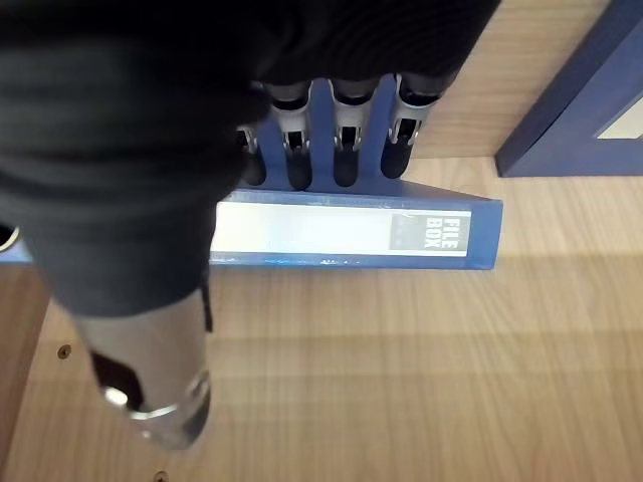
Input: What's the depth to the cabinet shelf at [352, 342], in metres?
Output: Approx. 0.319 metres
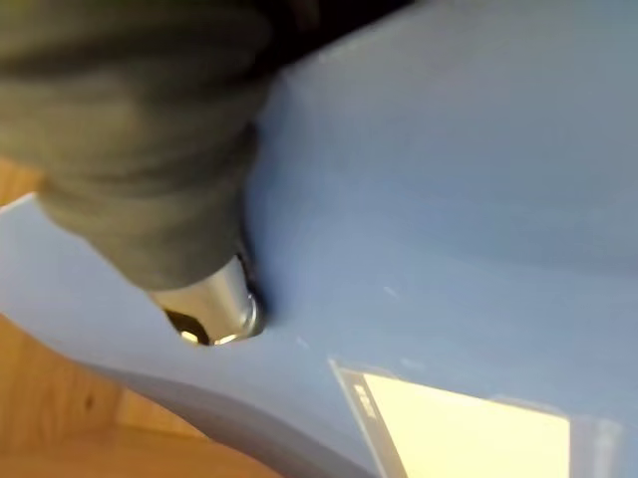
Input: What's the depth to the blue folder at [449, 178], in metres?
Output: Approx. 0.060 metres
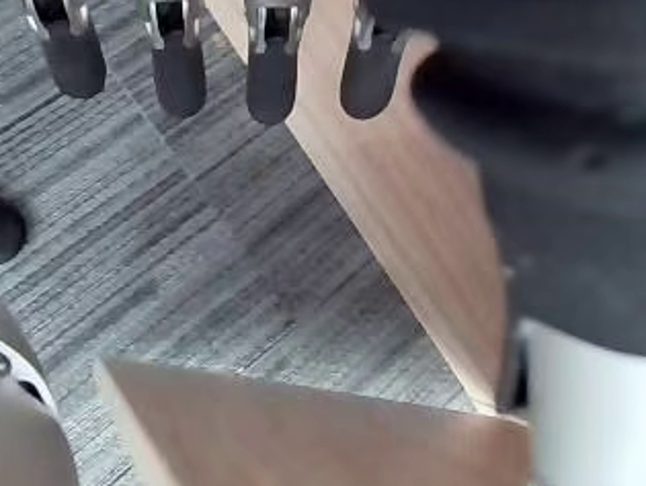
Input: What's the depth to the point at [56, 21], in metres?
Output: Approx. 0.140 metres
